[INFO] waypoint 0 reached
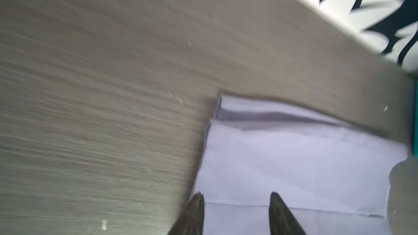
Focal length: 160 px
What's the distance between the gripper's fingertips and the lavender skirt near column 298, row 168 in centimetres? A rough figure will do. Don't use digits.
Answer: twenty centimetres
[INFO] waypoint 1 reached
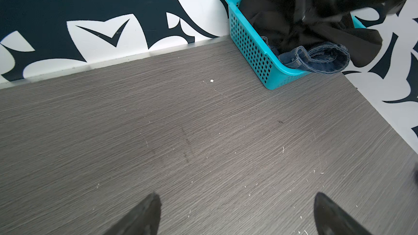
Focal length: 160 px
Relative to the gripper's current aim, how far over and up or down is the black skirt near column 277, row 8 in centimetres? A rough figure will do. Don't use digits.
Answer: ten centimetres to the right; twelve centimetres up
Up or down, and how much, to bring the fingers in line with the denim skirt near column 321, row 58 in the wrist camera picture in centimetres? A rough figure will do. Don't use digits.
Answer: three centimetres up
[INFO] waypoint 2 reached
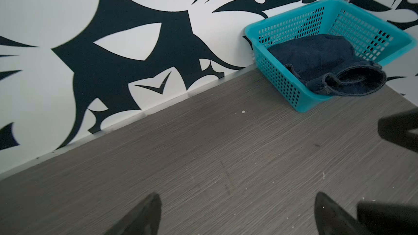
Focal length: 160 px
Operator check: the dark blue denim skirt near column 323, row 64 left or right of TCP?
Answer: right
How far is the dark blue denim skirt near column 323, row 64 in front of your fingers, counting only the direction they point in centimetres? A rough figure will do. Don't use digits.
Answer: thirty-six centimetres
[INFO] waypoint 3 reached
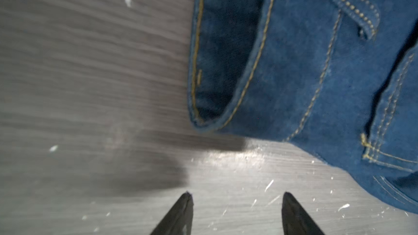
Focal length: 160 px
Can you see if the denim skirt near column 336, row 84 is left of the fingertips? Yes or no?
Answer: no
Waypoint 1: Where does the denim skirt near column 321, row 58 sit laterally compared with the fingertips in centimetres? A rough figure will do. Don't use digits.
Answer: sixteen centimetres to the right
